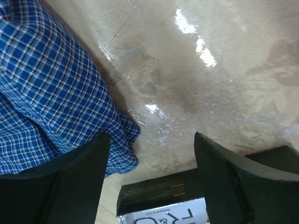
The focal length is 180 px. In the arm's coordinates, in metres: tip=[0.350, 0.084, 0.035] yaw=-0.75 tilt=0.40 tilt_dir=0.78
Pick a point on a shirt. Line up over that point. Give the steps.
Shirt: pixel (51, 102)
Going straight down, the gripper lands at: (151, 121)
Offset right in the image ≈ -0.067 m
Offset up in the image ≈ 0.036 m
Image right, in the arm's axes = (cos(yaw), sin(yaw)) = (cos(-0.75), sin(-0.75)) = (0.732, -0.682)
Image up, in the arm's axes = (-sin(yaw), cos(yaw)) = (0.682, 0.732)
Move = offset right × image right + offset up × image up = -0.067 × (0.732, -0.682) + 0.036 × (0.682, 0.732) = (-0.024, 0.072) m
Target = tip + move = (0.350, 0.084) + (-0.024, 0.072) = (0.326, 0.156) m
Length of the move = √((-0.024)² + 0.072²) = 0.076 m
Lined up already (within 0.02 m)? 0.076 ≥ 0.02, so no
